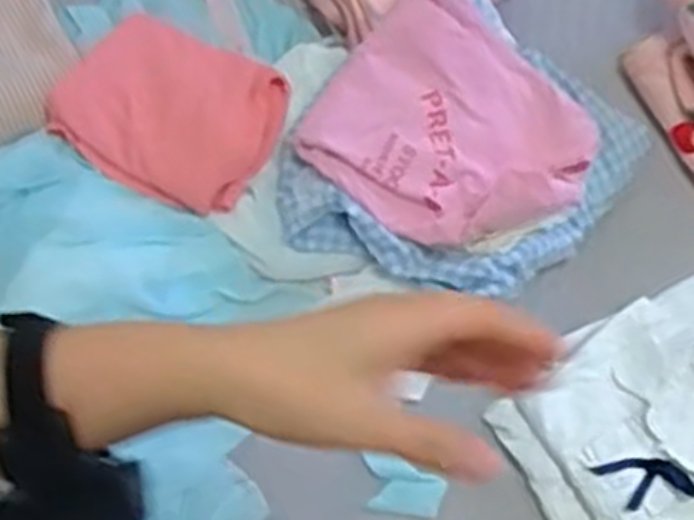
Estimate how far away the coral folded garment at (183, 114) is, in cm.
104.6
